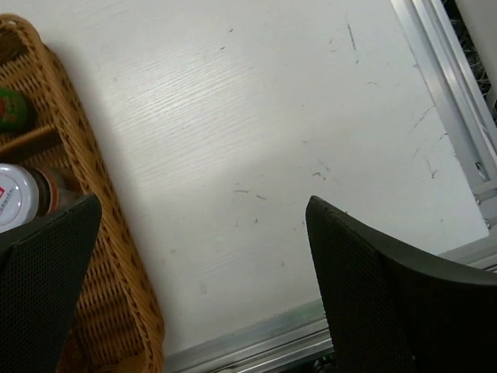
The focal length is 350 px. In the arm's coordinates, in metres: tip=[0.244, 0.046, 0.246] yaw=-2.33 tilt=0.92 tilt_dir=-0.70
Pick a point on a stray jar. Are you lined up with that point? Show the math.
Stray jar: at (8, 194)
Spot straight below the gripper: (227, 187)
Gap right in the picture ≈ -0.183 m
Gap up in the picture ≈ -0.005 m
Picture right, in the arm's axes = (cos(yaw), sin(yaw)) = (cos(-2.33), sin(-2.33)) = (-0.688, -0.725)
Picture up, in the arm's axes = (-sin(yaw), cos(yaw)) = (0.725, -0.688)
Move = gap right × picture right + gap up × picture up = -0.183 × (-0.688, -0.725) + (-0.005) × (0.725, -0.688) = (0.122, 0.136) m
Target = tip + move = (0.244, 0.046) + (0.122, 0.136) = (0.366, 0.182) m
Length of the move = √(0.122² + 0.136²) = 0.183 m
Lined up (within 0.02 m)? 0.183 ≥ 0.02, so no
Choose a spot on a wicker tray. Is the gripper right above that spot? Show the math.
Wicker tray: at (116, 333)
Spot straight below the gripper: (227, 187)
Gap right in the picture ≈ -0.120 m
Gap up in the picture ≈ -0.161 m
Picture right, in the arm's axes = (cos(yaw), sin(yaw)) = (cos(-2.33), sin(-2.33)) = (-0.688, -0.725)
Picture up, in the arm's axes = (-sin(yaw), cos(yaw)) = (0.725, -0.688)
Move = gap right × picture right + gap up × picture up = -0.120 × (-0.688, -0.725) + (-0.161) × (0.725, -0.688) = (-0.034, 0.198) m
Target = tip + move = (0.244, 0.046) + (-0.034, 0.198) = (0.210, 0.244) m
Length of the move = √((-0.034)² + 0.198²) = 0.201 m
Lined up (within 0.02 m)? 0.201 ≥ 0.02, so no
